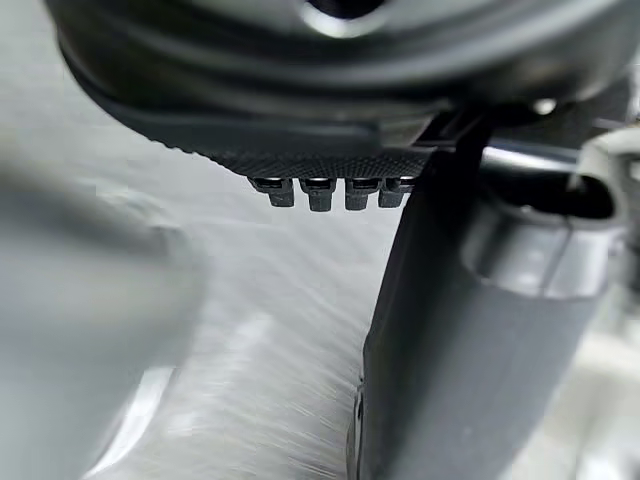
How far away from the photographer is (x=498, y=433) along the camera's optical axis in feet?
0.188

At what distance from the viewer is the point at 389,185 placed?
0.368ft

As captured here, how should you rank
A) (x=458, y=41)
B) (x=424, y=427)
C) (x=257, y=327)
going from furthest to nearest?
1. (x=257, y=327)
2. (x=424, y=427)
3. (x=458, y=41)

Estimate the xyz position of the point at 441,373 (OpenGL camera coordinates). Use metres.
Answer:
(0.020, -0.022, -0.055)

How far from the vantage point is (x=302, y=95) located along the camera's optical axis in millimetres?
45

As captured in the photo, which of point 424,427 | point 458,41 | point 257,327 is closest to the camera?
point 458,41

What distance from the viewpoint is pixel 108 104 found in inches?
2.03

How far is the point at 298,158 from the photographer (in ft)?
0.216

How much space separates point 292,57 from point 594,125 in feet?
0.157

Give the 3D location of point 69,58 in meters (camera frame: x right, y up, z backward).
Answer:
(-0.042, 0.031, -0.047)

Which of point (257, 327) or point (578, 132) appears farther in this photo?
point (257, 327)

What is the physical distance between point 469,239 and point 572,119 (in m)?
0.024

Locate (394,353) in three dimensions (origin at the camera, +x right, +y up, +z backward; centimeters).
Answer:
(1.3, -2.1, -6.3)

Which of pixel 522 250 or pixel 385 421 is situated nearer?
pixel 522 250

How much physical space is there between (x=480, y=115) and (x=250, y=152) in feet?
0.141

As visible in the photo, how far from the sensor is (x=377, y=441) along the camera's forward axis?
0.074 m

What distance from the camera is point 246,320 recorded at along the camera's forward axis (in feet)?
2.373

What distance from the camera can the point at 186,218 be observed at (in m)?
0.617

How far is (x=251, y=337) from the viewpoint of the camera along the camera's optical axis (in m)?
0.736

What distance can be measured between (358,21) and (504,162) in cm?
2.8

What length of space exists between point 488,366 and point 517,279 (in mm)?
17

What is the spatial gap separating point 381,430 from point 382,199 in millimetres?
96
